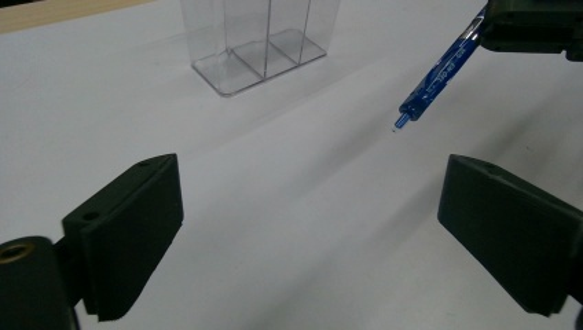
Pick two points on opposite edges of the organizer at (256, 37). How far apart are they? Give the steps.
Real size ~ 13.3 cm
Edge pixels: (189, 48), (327, 48)
Apparent size = 327 - 189 = 138 px
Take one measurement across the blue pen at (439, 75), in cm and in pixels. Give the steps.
Real size ~ 7.3 cm
Edge pixels: (394, 130), (481, 27)
Apparent size = sqrt((481 - 394)**2 + (130 - 27)**2) = 135 px
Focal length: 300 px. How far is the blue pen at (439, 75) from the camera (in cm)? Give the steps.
Distance from the camera = focal length * real size / apparent size = 300 * 7.3 / 135 = 16.2 cm
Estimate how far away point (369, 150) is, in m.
0.233
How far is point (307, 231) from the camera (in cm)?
18.6
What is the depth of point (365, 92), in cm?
27.6
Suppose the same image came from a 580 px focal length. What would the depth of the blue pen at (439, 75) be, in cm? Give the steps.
Distance from the camera = focal length * real size / apparent size = 580 * 7.3 / 135 = 31.4 cm
